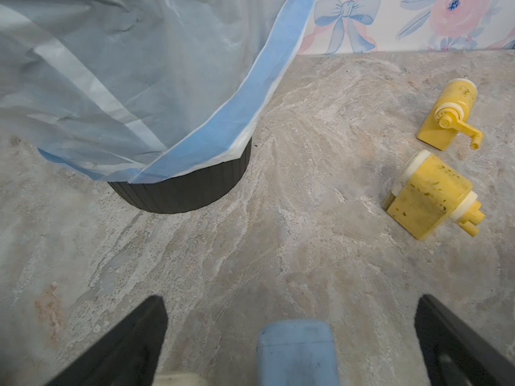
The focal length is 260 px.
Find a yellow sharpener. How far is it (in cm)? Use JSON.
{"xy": [431, 194], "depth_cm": 27.2}
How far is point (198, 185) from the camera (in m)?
0.284
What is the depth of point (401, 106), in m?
0.478
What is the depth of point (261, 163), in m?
0.370
